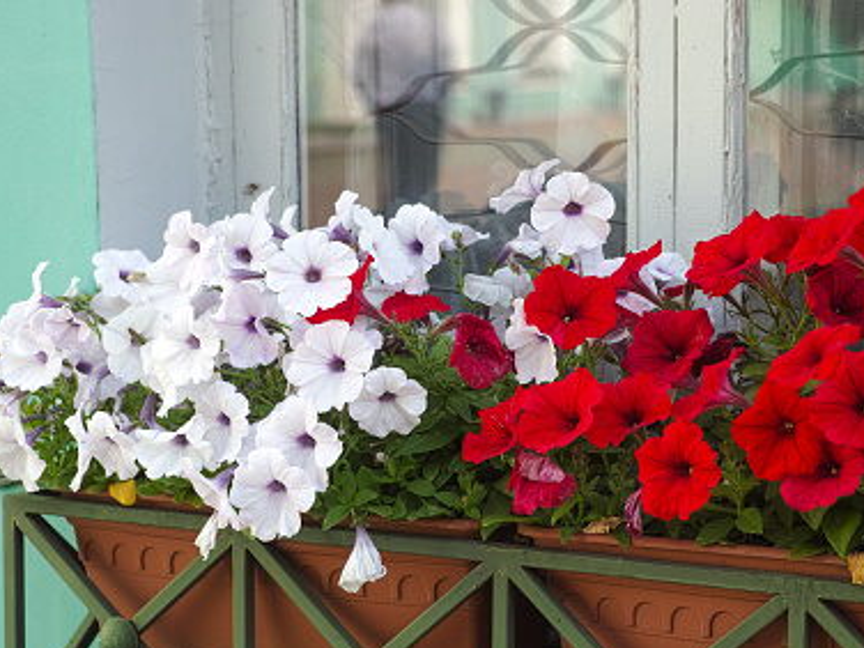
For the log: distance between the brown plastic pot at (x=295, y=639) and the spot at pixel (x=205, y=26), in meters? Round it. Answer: ~0.6 metres
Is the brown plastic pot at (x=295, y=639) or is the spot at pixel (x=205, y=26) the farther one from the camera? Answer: The spot at pixel (x=205, y=26)
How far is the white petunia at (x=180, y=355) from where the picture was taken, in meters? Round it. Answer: ~1.5 metres
